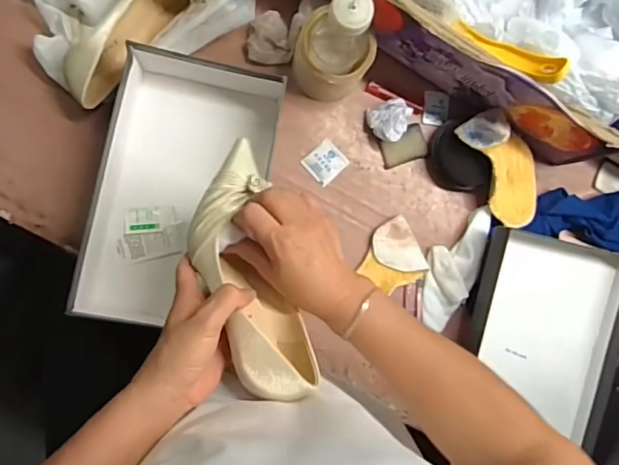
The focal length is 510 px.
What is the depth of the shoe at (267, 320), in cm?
45.8
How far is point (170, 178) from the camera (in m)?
0.56
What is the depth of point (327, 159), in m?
0.65
